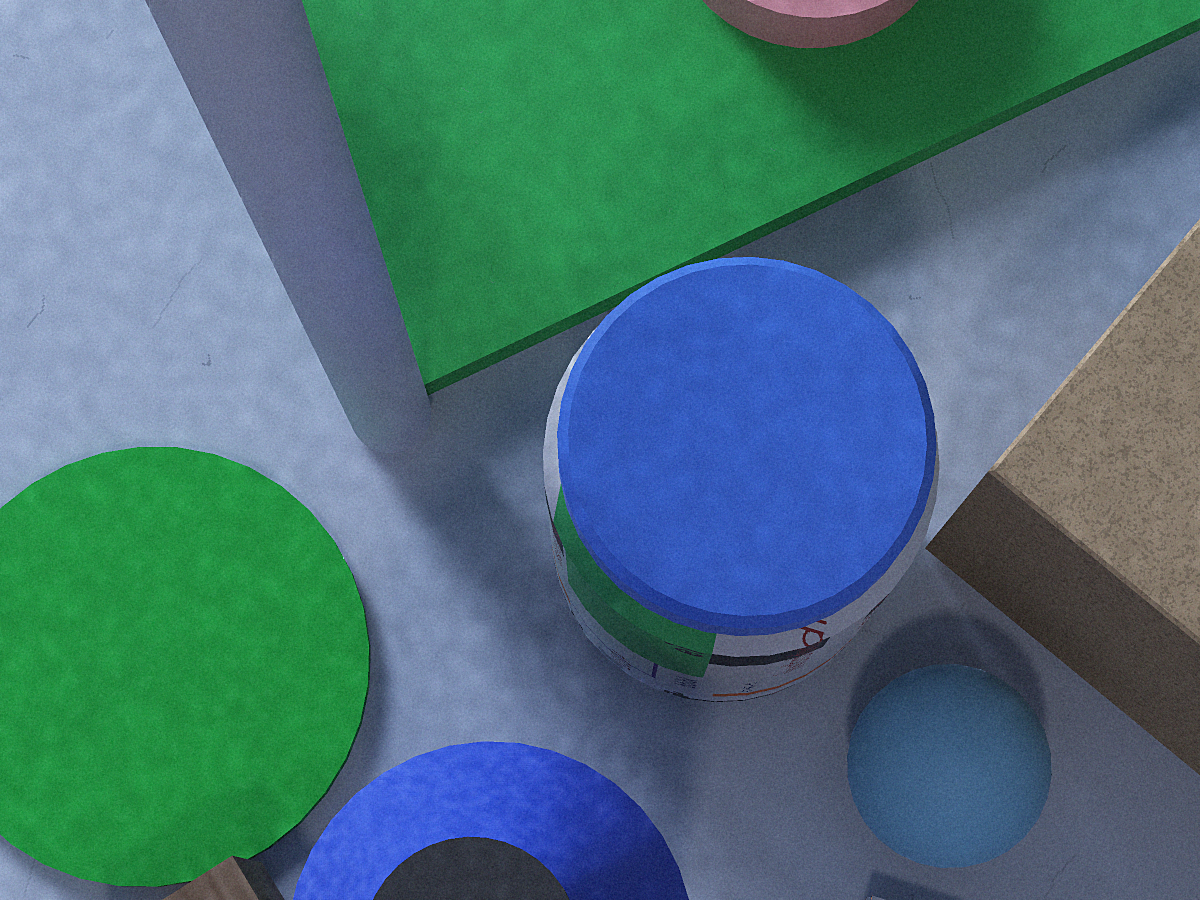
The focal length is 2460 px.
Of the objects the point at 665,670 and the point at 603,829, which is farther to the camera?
the point at 665,670

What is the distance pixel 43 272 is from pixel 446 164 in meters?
0.096

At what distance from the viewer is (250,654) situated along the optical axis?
1.778 feet

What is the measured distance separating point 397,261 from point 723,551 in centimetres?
14.7

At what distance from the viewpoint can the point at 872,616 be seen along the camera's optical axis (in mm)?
548

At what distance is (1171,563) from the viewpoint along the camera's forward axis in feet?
1.496

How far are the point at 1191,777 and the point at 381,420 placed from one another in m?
0.194

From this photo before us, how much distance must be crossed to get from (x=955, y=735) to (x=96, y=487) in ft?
0.649

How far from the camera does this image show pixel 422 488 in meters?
0.553

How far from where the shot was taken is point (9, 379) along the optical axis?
55.8cm

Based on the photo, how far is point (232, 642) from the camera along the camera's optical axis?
542 millimetres

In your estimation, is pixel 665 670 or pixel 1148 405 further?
pixel 665 670

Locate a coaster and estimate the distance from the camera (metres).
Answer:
(170,665), 0.541 metres

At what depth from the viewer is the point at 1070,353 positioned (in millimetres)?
559

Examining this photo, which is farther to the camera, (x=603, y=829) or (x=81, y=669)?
(x=81, y=669)

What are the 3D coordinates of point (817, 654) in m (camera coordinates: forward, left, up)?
(0.482, -0.043, -0.040)

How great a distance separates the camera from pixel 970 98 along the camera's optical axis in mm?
560

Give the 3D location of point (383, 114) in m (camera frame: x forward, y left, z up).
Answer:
(0.559, 0.049, 0.076)

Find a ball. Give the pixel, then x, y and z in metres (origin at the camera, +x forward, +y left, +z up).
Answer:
[949,766], at (0.499, -0.071, -0.064)
